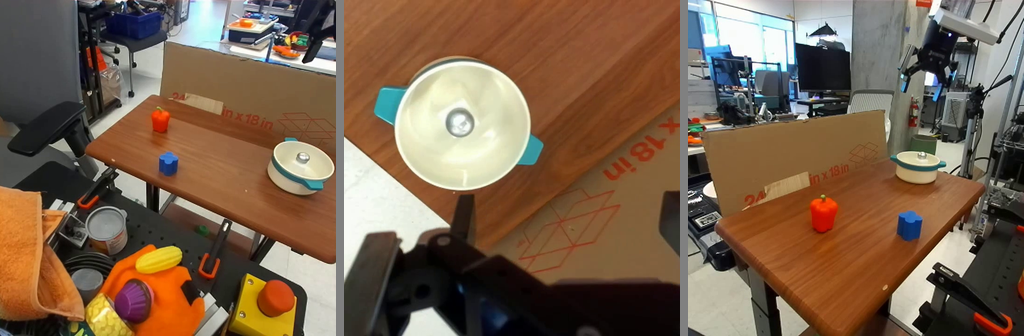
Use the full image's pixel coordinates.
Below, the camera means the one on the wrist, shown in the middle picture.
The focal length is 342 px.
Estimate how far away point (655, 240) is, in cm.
35.2
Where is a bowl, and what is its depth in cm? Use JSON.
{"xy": [428, 159], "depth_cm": 36.2}
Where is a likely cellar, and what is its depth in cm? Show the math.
Location: (461, 122)
Edge pixels: (452, 111), (467, 135)
Span in the image = sqrt((467 - 452)**2 + (135 - 111)**2) = 28 px
Physical span ~ 2.3 cm
Distance = focal length * physical span / span in the image = 342 * 2.3 / 28 = 28.1 cm
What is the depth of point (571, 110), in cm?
40.1
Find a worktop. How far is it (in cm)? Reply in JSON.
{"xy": [629, 46], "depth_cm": 38.2}
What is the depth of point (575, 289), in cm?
9.5
